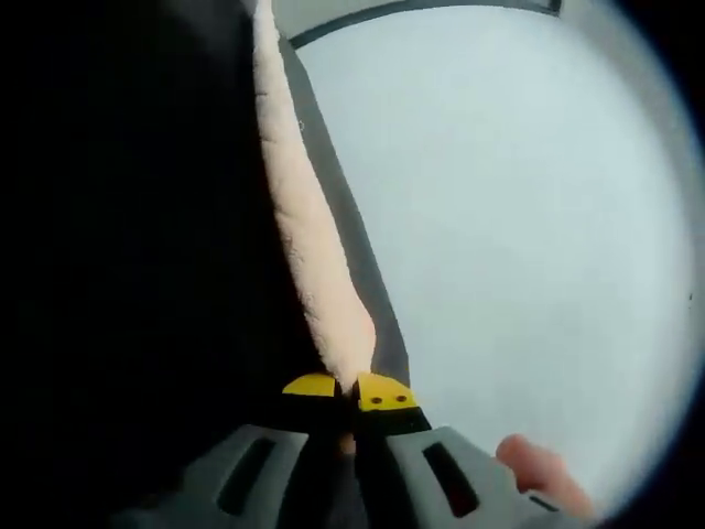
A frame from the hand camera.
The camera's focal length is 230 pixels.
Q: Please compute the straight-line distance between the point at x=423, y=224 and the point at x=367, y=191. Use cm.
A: 16.2 centimeters
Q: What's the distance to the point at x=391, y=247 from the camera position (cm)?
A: The point at x=391, y=247 sits about 54.2 centimeters away.
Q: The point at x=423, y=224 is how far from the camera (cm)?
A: 51.9 centimeters.
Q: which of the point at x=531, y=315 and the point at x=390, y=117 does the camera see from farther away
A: The point at x=390, y=117 is further away.
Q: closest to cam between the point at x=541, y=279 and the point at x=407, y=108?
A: Closer: the point at x=541, y=279
